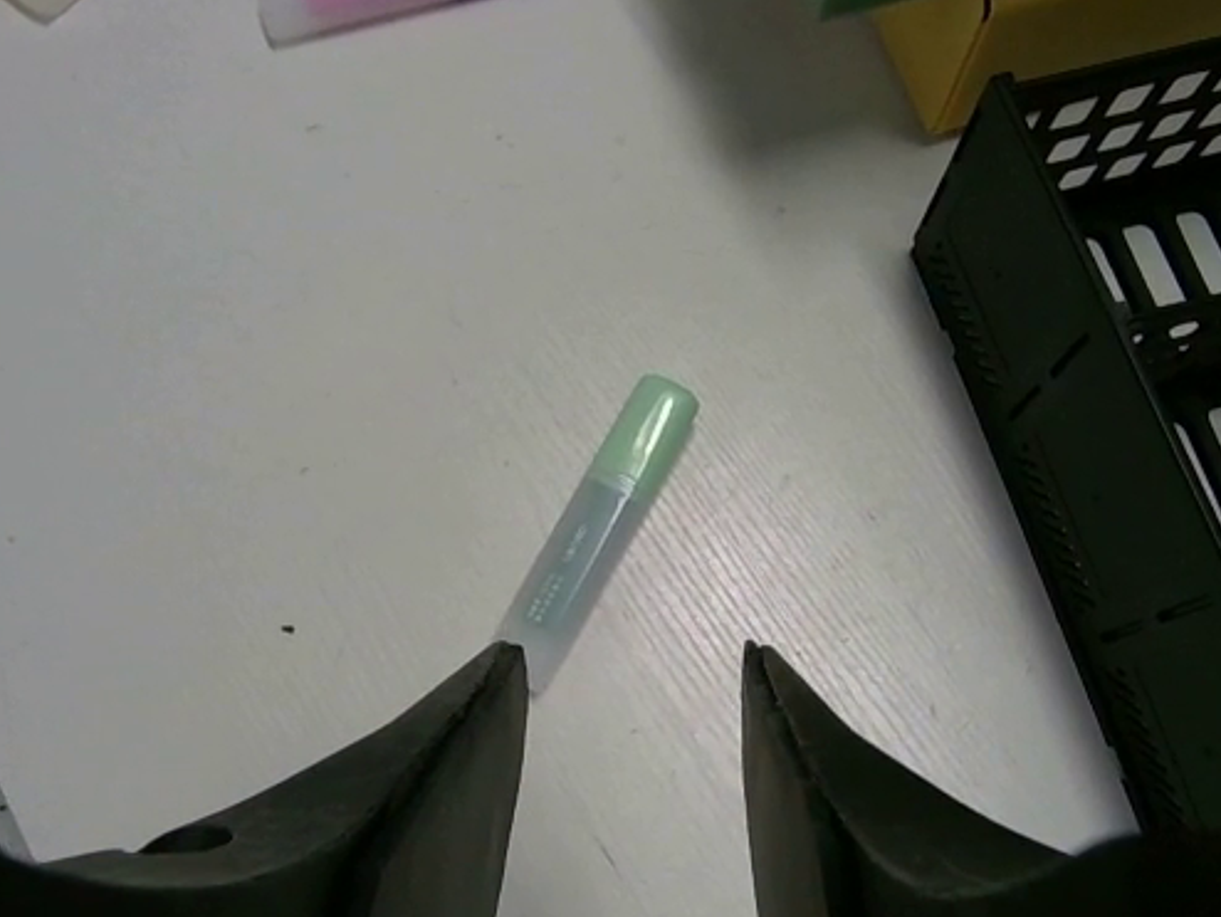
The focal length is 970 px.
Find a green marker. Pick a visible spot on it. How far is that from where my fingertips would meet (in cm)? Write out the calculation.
Where the fingertips would meet: pixel (632, 668), depth ≈ 14.9 cm
Green marker: pixel (648, 436), depth ≈ 33.9 cm
Forward = object depth − fingertip depth = 33.9 − 14.9 = 19.0 cm
Right of the fingertips ≈ -0.2 cm
Down from the fingertips ≈ -6.0 cm
Distance = √(forward² + right² + down²) = √(19.0² + (-0.2)² + (-6.0)²) = 19.9 cm
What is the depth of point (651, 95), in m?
0.394
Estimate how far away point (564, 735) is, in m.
0.327
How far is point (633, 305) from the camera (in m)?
0.369
